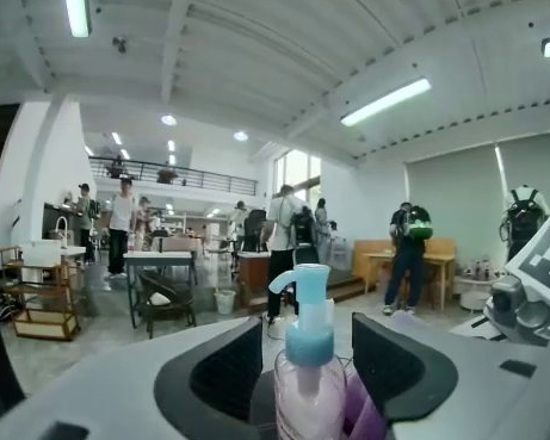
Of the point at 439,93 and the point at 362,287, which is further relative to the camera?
the point at 362,287

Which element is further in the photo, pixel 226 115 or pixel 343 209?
pixel 343 209

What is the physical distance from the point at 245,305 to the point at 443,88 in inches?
154.71

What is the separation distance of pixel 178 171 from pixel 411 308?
26.490 feet

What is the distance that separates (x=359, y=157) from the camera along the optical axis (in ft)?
12.514

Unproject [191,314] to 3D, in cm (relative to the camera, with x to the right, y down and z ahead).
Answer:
(-82.5, 88.4, 157.7)

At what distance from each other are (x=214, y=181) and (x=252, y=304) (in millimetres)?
6024

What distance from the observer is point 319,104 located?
7.318ft

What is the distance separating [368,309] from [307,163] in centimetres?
469.8

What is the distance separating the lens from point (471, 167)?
6.094 ft

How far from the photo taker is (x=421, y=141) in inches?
99.88

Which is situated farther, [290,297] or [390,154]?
[390,154]

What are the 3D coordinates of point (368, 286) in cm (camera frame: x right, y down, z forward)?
(158.8, 117.0, 273.9)

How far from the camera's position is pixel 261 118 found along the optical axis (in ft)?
9.092

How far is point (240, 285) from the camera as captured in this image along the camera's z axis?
2.477m

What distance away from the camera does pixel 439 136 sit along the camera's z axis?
2.229 meters

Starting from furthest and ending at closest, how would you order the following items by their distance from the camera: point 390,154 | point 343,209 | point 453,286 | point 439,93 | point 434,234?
point 343,209 > point 390,154 > point 434,234 > point 453,286 > point 439,93

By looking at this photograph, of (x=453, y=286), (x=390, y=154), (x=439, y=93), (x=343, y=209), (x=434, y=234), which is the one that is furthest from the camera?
(x=343, y=209)

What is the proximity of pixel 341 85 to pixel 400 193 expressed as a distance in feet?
7.554

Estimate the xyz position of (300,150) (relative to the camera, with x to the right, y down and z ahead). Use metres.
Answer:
(0.442, -1.301, 3.252)

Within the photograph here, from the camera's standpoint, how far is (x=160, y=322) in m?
1.786

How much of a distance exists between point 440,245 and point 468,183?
46.17 inches

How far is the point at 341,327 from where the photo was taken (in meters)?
1.734
